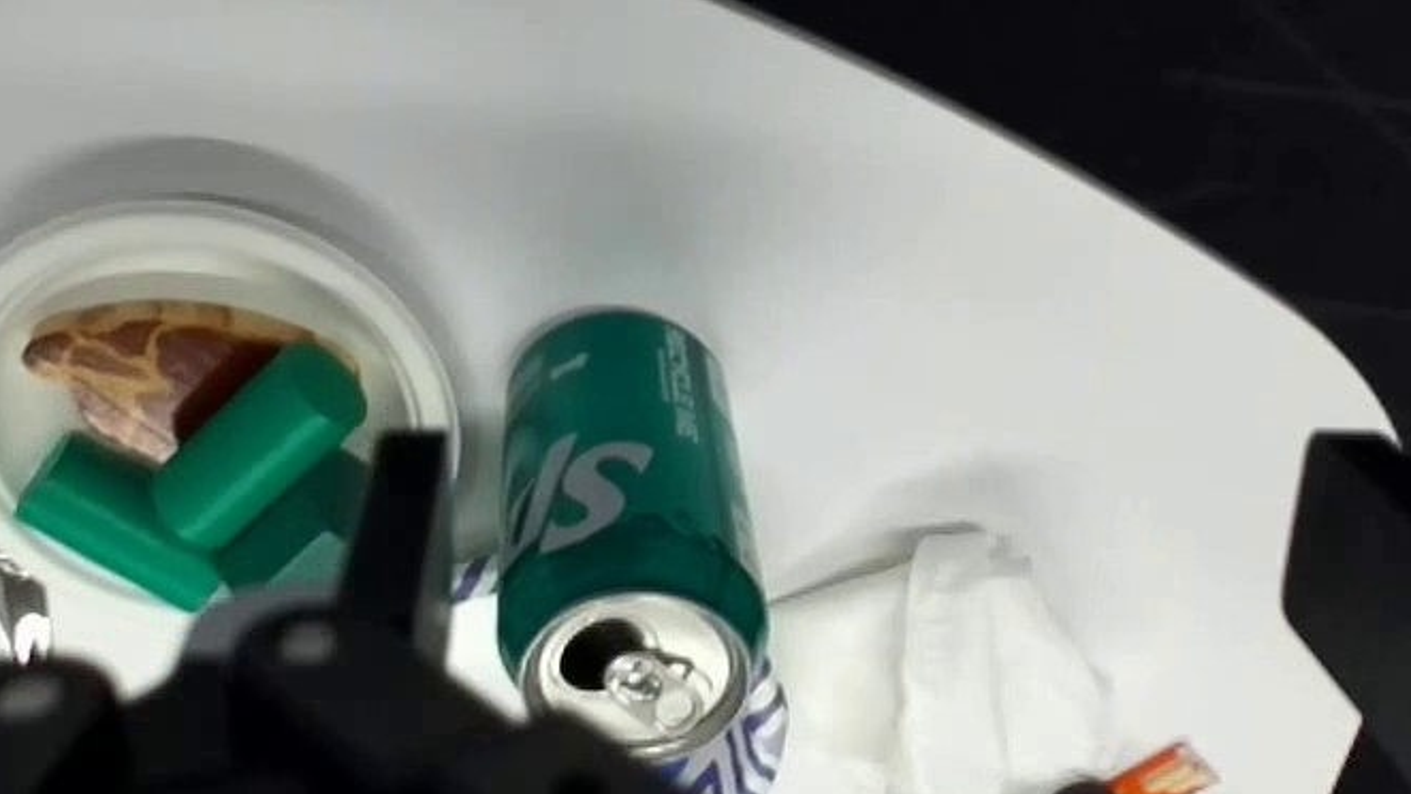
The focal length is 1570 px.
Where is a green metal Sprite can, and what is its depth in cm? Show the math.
Location: (630, 624)
Edges: (504, 533), (750, 533)
Apparent size = 750 − 504 = 246 px
Physical size ≈ 6.1 cm
Depth = focal length × physical size ÷ apparent size = 1570 × 6.1 ÷ 246 = 38.9 cm
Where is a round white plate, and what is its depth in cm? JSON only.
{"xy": [193, 250], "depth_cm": 43.7}
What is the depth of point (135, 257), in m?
0.44
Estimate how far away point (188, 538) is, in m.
0.44
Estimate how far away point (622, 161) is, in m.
0.43
